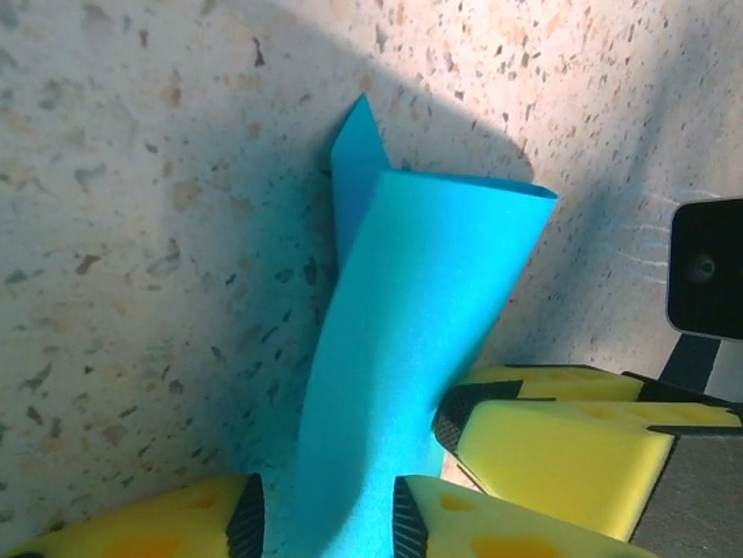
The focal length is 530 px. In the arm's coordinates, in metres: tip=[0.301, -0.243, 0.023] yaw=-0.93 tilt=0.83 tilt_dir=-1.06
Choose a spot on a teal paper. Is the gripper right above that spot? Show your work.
Teal paper: at (434, 247)
Spot straight below the gripper: (276, 459)
Offset right in the picture ≈ 0.033 m
Offset up in the picture ≈ 0.035 m
Picture right, in the arm's axes = (cos(yaw), sin(yaw)) = (cos(-0.93), sin(-0.93)) = (0.598, -0.802)
Picture up, in the arm's axes = (-sin(yaw), cos(yaw)) = (0.802, 0.598)
Move = offset right × picture right + offset up × picture up = 0.033 × (0.598, -0.802) + 0.035 × (0.802, 0.598) = (0.048, -0.006) m
New position = tip + move = (0.301, -0.243) + (0.048, -0.006) = (0.349, -0.249) m
Length of the move = √(0.048² + (-0.006)²) = 0.048 m
Lined up (within 0.02 m)? 0.048 ≥ 0.02, so no
